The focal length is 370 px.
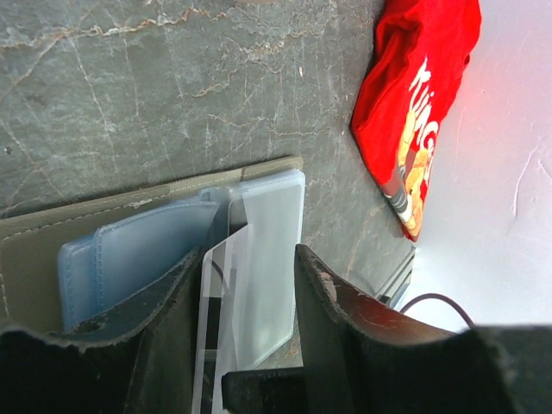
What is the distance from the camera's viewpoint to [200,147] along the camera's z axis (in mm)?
142

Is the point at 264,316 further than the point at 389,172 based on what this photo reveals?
No

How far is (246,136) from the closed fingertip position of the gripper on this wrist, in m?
0.054

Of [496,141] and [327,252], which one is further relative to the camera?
[496,141]

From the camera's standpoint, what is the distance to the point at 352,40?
9.97 inches

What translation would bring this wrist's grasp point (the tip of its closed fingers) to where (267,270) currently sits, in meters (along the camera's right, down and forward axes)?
(0.007, 0.012, 0.034)

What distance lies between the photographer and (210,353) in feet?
0.473

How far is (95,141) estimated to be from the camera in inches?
4.06

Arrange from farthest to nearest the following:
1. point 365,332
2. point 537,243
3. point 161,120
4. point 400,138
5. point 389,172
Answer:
point 537,243 > point 400,138 > point 389,172 > point 161,120 > point 365,332

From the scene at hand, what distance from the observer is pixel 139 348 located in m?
0.061

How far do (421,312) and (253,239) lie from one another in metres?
0.635

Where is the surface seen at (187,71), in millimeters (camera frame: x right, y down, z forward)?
(-31, -48, 129)

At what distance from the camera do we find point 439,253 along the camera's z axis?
2.216 feet

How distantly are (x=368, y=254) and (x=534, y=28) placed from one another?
0.439 metres

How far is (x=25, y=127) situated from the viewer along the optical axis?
8.6cm

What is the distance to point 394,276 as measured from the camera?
1.821 ft

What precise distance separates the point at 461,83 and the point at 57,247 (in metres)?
0.660

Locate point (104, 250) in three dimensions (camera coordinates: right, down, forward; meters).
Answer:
(-0.052, 0.013, 0.109)

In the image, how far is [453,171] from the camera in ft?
2.104

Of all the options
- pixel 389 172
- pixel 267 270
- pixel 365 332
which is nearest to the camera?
pixel 365 332

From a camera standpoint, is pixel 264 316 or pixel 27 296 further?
pixel 264 316

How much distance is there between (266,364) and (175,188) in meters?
0.113

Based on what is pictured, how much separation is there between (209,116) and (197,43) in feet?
0.087

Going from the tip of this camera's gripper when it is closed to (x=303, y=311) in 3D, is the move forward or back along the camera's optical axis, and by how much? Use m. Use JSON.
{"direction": "back", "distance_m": 0.031}

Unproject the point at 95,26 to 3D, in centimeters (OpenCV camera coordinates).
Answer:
(-4.9, -4.9, 9.7)

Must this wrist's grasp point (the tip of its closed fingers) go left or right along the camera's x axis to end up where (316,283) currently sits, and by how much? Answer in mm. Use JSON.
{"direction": "right", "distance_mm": 22}

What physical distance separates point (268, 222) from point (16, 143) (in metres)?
0.113
